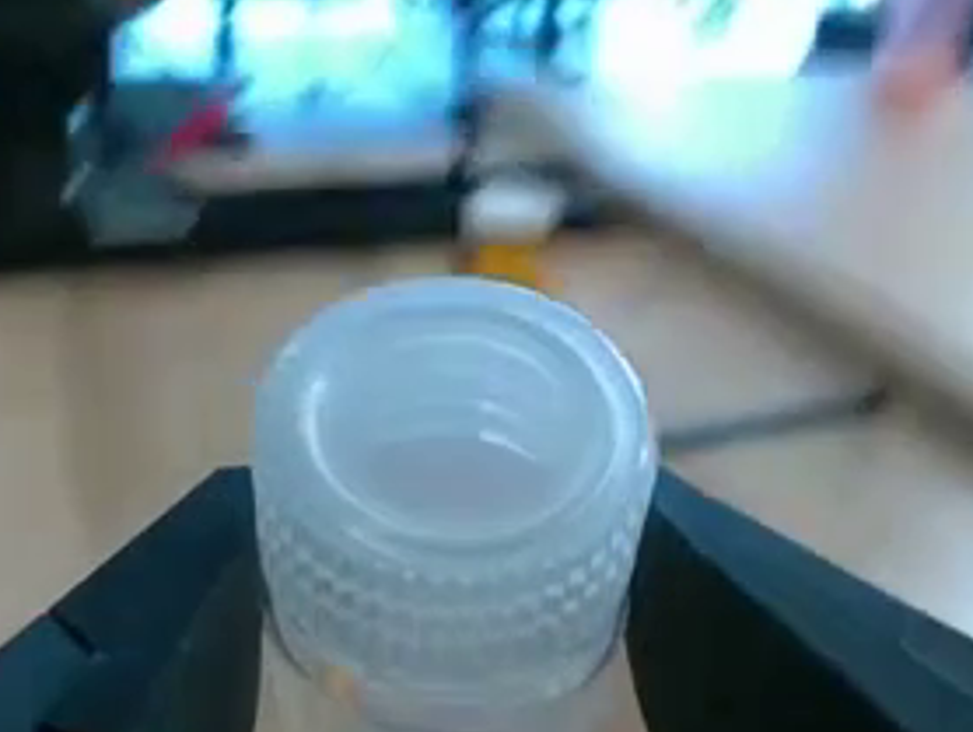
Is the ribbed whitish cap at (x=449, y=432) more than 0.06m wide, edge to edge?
no
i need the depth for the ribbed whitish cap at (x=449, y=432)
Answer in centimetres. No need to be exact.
9cm
